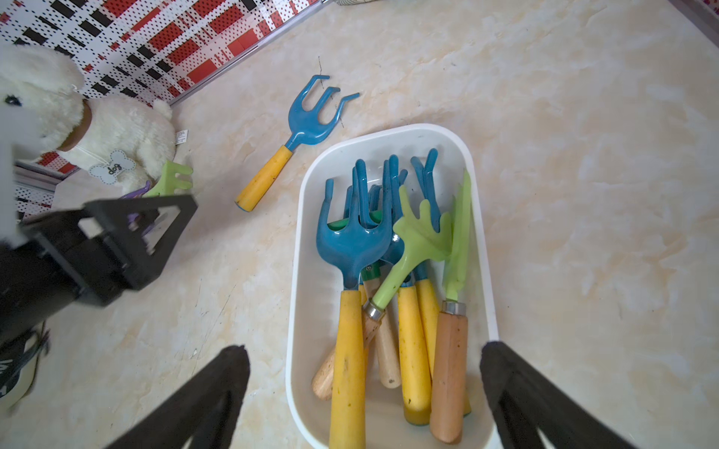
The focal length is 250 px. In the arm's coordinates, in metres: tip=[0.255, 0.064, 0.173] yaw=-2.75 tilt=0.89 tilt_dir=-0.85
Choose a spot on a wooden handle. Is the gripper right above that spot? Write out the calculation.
Wooden handle: at (450, 356)
Spot straight below the gripper: (421, 343)
Error right in the picture ≈ 0.023 m
Error up in the picture ≈ -0.006 m
Picture right, in the arm's axes = (cos(yaw), sin(yaw)) = (cos(-2.75), sin(-2.75)) = (-0.924, -0.382)
Picture up, in the arm's axes = (-sin(yaw), cos(yaw)) = (0.382, -0.924)
Move = error right × picture right + error up × picture up = 0.023 × (-0.924, -0.382) + (-0.006) × (0.382, -0.924) = (-0.024, -0.003) m
Target = tip + move = (0.255, 0.064) + (-0.024, -0.003) = (0.231, 0.061) m
Distance to move = √((-0.024)² + (-0.003)²) = 0.024 m
Lined up (within 0.02 m)? 0.024 ≥ 0.02, so no
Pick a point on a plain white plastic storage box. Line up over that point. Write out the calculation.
Plain white plastic storage box: at (410, 141)
Spot straight below the gripper: (421, 343)
Error right in the picture ≈ 0.006 m (measured parallel to the ground, though from here the point appears left of the landing spot)
Error up in the picture ≈ 0.167 m
Picture right, in the arm's axes = (cos(yaw), sin(yaw)) = (cos(-2.75), sin(-2.75)) = (-0.924, -0.382)
Picture up, in the arm's axes = (-sin(yaw), cos(yaw)) = (0.382, -0.924)
Move = error right × picture right + error up × picture up = 0.006 × (-0.924, -0.382) + 0.167 × (0.382, -0.924) = (0.058, -0.157) m
Target = tip + move = (0.255, 0.064) + (0.058, -0.157) = (0.313, -0.093) m
Distance to move = √(0.058² + (-0.157)²) = 0.167 m
Lined up before the move (within 0.02 m)? 0.167 ≥ 0.02, so no
